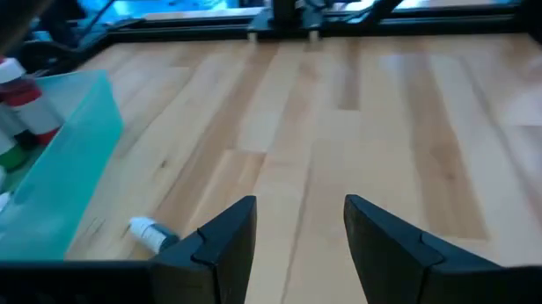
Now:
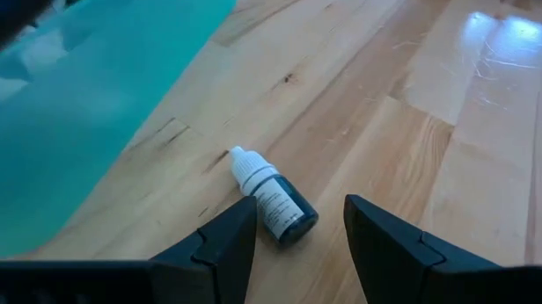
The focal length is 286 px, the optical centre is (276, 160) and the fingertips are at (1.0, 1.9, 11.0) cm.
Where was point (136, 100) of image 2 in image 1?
[68, 215]
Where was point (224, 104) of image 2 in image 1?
[126, 197]
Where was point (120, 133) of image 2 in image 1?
[63, 237]
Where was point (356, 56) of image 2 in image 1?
[207, 131]
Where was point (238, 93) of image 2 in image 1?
[133, 186]
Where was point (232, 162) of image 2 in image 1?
[131, 228]
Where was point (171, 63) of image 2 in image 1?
[85, 185]
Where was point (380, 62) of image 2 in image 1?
[222, 128]
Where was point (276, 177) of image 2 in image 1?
[152, 225]
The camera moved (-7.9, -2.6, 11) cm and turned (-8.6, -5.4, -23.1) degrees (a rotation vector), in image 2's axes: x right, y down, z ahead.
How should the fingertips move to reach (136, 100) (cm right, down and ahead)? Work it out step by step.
Same point in image 1: (68, 215)
Lens distortion: small, but there's too little parallax to triangulate reliably
Depth by eye ≈ 13.8 cm
Right of the camera = (x − centre x) × depth / focal length = (136 − 276) × 13.8 / 286 = -6.8 cm
Down from the camera = (y − centre y) × depth / focal length = (100 − 160) × 13.8 / 286 = -2.9 cm
From the fingertips = (right, down, depth) − fingertips = (-6.8, -2.9, 13.8) − (1.0, 1.9, 11.0) = (-7.8, -4.8, 2.8) cm
If I closed now, would that point be between the fingertips? no
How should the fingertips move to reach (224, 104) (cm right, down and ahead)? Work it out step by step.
Same point in image 1: (126, 197)
Lens distortion: small
Without the rotation = (126, 197) rotated by (8.6, 5.4, 23.1) degrees = (163, 100)
Parallax in x = 163 − 224 = -61 px
Pixels from centre = 163 − 276 = -113 px
Depth = (focal length × move right − pixels from centre × move ahead) / parallax = (286 × (-7.9) − (-113) × 11) / (-61) = (-2259.4 − (-1243)) / (-61) = -1016.4 / (-61) = 16.7 cm
Right of the camera = (x − centre x) × depth / focal length = (224 − 276) × 16.7 / 286 = -3.0 cm
Down from the camera = (y − centre y) × depth / focal length = (104 − 160) × 16.7 / 286 = -3.3 cm
From the fingertips = (right, down, depth) − fingertips = (-3.0, -3.3, 16.7) − (1.0, 1.9, 11.0) = (-4.0, -5.2, 5.7) cm
If I closed now, would that point be between the fingertips? no
